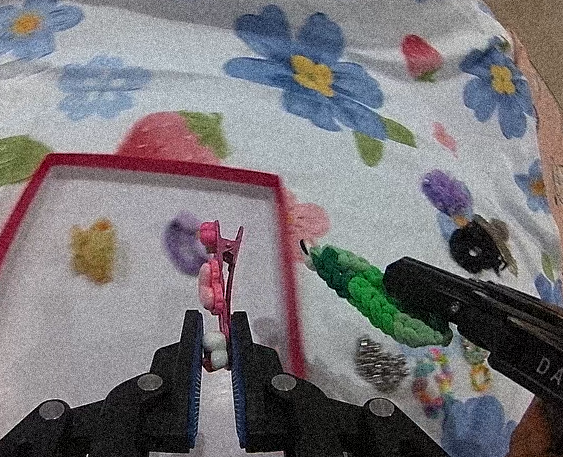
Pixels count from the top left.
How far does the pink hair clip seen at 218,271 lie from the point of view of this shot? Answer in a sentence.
The depth of the pink hair clip seen at 218,271 is 12.1 centimetres.
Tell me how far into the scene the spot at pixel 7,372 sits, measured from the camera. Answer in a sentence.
The spot at pixel 7,372 is at a depth of 12.9 centimetres.
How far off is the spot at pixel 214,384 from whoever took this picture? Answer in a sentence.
Seen from the camera, the spot at pixel 214,384 lies at a depth of 18.0 centimetres.
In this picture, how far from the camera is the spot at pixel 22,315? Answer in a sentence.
The spot at pixel 22,315 appears at a camera distance of 15.6 centimetres.
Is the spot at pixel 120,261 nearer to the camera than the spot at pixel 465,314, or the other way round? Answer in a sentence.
Between the spot at pixel 120,261 and the spot at pixel 465,314, the nearer to the camera turns out to be the spot at pixel 465,314.
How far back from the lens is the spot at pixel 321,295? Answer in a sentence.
In camera coordinates, the spot at pixel 321,295 has a depth of 25.5 centimetres.
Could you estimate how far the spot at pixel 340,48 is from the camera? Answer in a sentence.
The spot at pixel 340,48 appears at a camera distance of 50.5 centimetres.
